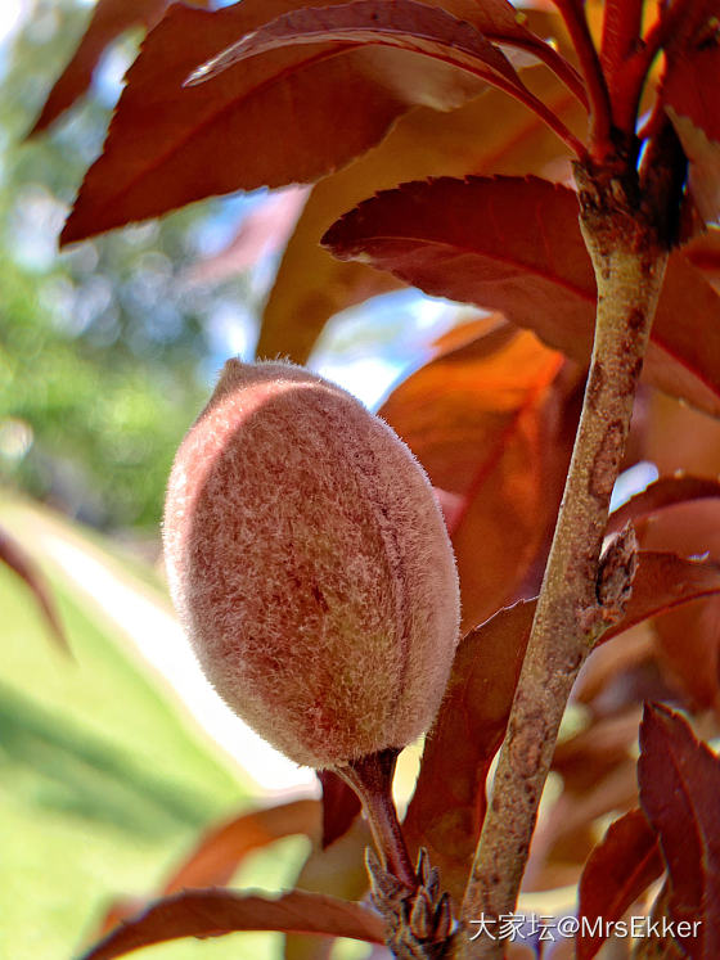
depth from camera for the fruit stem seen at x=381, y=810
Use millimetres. around 150 mm
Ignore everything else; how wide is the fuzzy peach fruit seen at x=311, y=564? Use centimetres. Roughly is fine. around 3 cm
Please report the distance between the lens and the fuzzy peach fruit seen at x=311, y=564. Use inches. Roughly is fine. around 6 in
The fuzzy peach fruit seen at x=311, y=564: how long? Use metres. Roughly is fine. around 0.04 m
